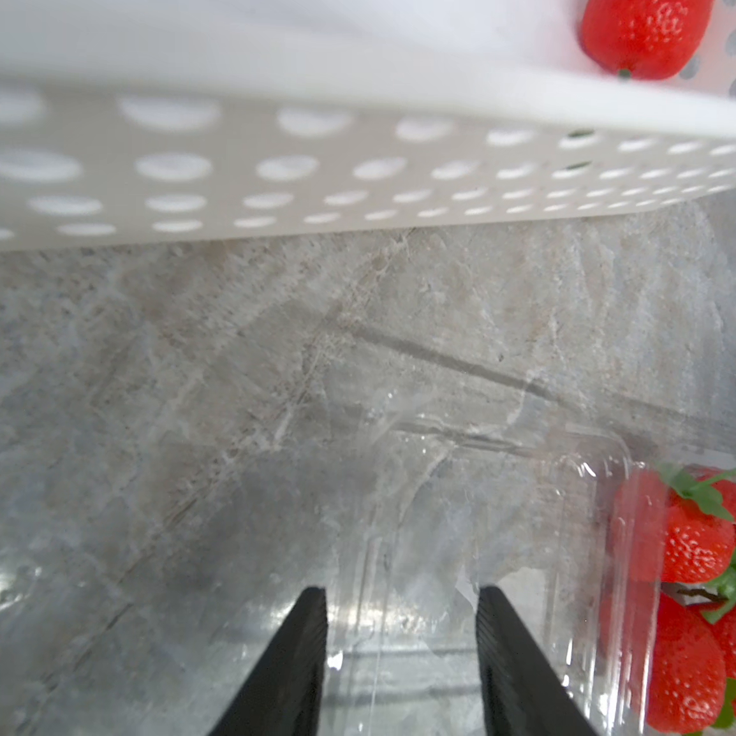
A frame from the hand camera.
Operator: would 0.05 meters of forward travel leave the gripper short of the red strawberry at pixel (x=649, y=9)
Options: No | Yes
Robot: Yes
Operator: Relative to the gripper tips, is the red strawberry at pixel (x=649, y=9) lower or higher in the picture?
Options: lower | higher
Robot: higher
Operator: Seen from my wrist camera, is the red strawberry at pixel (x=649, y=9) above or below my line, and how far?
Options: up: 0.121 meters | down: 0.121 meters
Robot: up: 0.121 meters
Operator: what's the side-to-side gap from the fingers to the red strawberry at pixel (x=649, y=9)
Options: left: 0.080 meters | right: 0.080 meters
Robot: right: 0.080 meters
